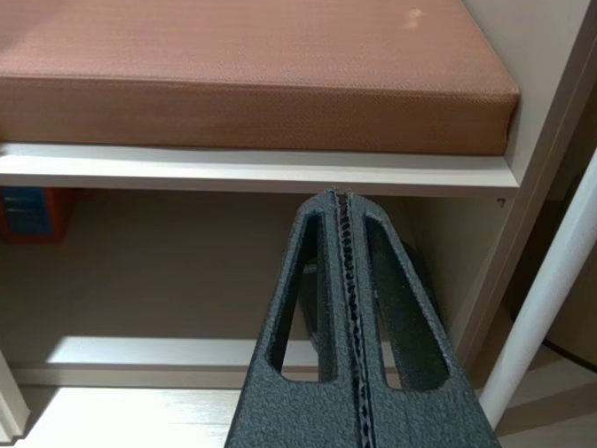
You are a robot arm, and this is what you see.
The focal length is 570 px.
### Depth of the spot at pixel 328,39 from the viewer?
(A) 19.7 in
(B) 38.7 in
(C) 54.3 in
(D) 27.6 in
(D) 27.6 in

### depth check: the spot at pixel 588,53 beyond the spot at pixel 353,30?
(A) Yes
(B) No
(B) No

### 21 in — is the spot at pixel 537,427 closer than that to the camera?
(A) No
(B) Yes
(A) No

### Distance of the spot at pixel 515,44 from the lens?
(A) 26.7 in
(B) 18.3 in
(A) 26.7 in

### Give me the depth of the spot at pixel 159,216.
(A) 82.9 in
(B) 22.5 in
(C) 43.2 in
(D) 159.0 in
(C) 43.2 in

### How far into the scene is the spot at pixel 131,228, counting from the camera?
(A) 42.1 in
(B) 59.3 in
(A) 42.1 in

### Estimate the true distance between the spot at pixel 131,228 and the spot at pixel 515,44.
(A) 28.6 in
(B) 5.3 in
(C) 16.3 in
(D) 9.3 in
(A) 28.6 in

